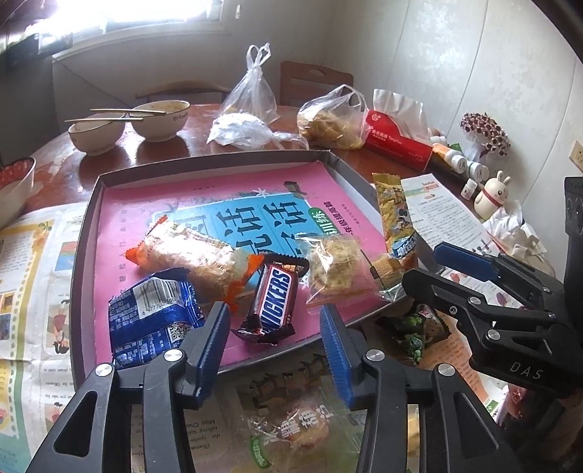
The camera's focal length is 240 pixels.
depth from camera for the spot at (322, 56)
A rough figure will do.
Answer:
Its depth is about 115cm.
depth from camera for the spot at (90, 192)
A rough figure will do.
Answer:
Its depth is about 24cm.
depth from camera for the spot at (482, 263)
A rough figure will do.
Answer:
Its depth is about 14cm.
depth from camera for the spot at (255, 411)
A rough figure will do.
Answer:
Its depth is about 12cm.
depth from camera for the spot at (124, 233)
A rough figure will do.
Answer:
Its depth is about 19cm.
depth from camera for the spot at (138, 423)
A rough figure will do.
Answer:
Its depth is about 10cm.
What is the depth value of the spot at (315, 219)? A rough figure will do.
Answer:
Roughly 26cm from the viewpoint.
